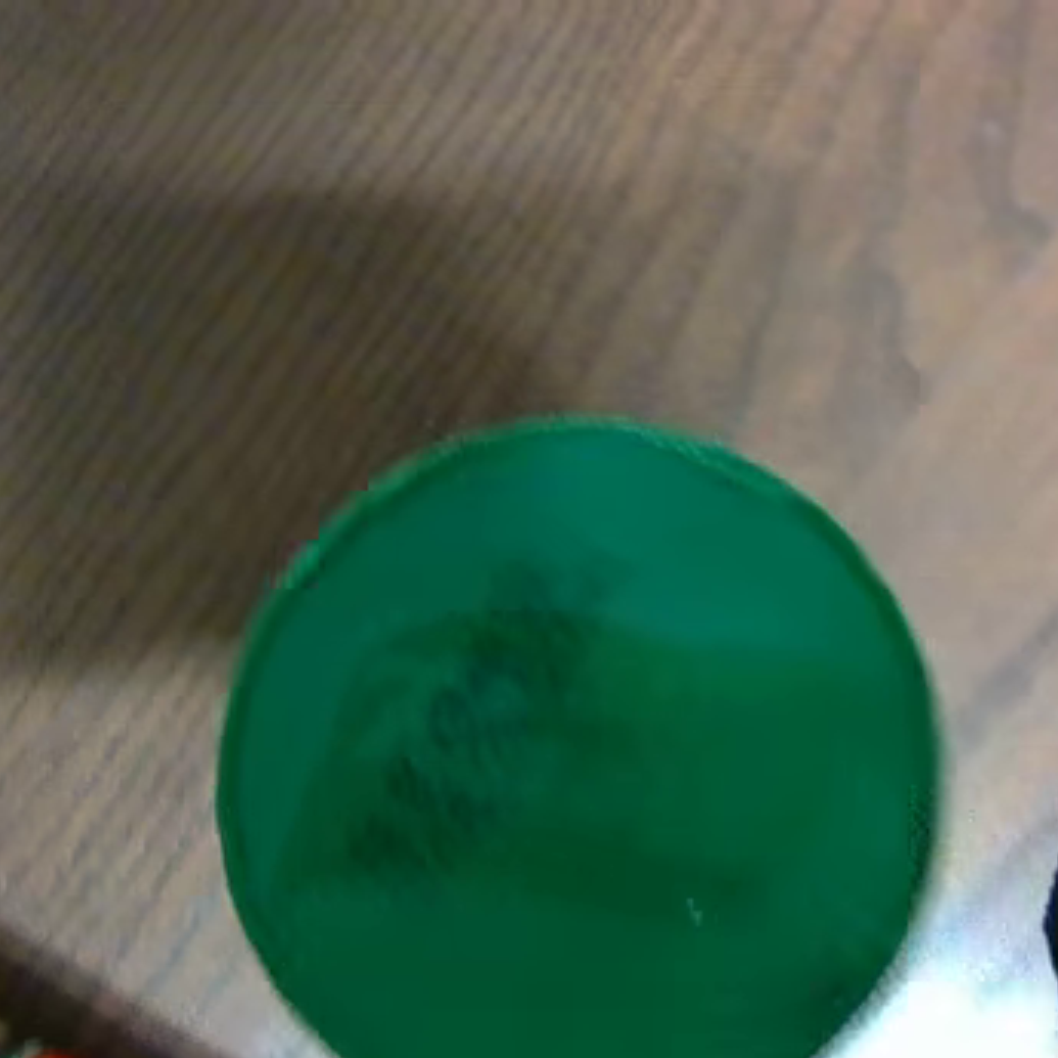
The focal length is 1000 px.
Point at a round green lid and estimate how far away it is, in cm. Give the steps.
Pixel: (581, 759)
Endpoints: (219, 762), (939, 762)
Apparent size = 939 − 219 = 720 px
Actual size ≈ 6.4 cm
Depth = focal length × actual size / apparent size = 1000 × 6.4 / 720 = 8.9 cm
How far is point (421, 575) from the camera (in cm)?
8.8
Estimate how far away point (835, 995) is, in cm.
8.7
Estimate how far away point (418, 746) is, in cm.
8.8
